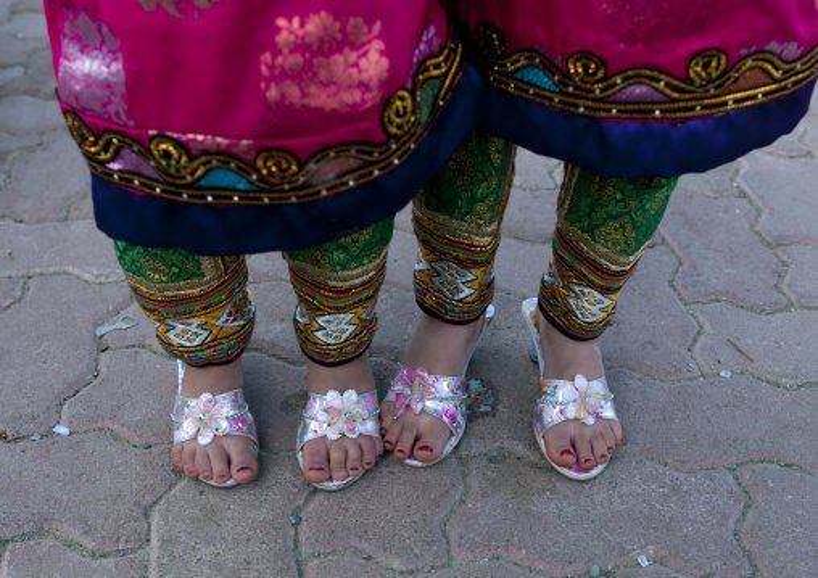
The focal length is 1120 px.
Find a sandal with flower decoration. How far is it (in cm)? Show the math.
Location: (565, 401)
Edges: (528, 300), (594, 477)
Apparent size = sqrt((594 - 528)**2 + (477 - 300)**2) = 189 px
True size ~ 17.0 cm
Depth = focal length * true size / apparent size = 1120 * 17.0 / 189 = 100.7 cm
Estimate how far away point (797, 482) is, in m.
0.99
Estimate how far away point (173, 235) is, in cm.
78.2
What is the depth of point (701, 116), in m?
0.80
